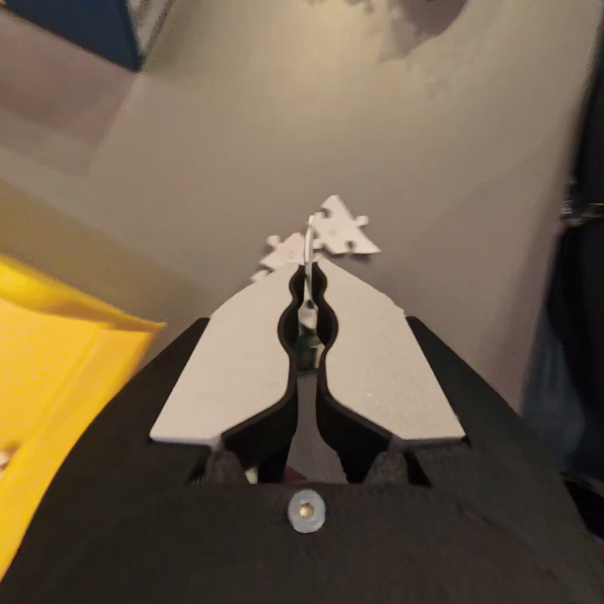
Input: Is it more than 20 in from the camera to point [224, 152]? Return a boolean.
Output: False
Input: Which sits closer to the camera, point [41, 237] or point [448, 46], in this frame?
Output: Point [41, 237].
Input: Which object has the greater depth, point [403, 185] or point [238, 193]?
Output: Point [403, 185].
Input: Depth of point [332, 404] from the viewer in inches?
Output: 2.8 in.
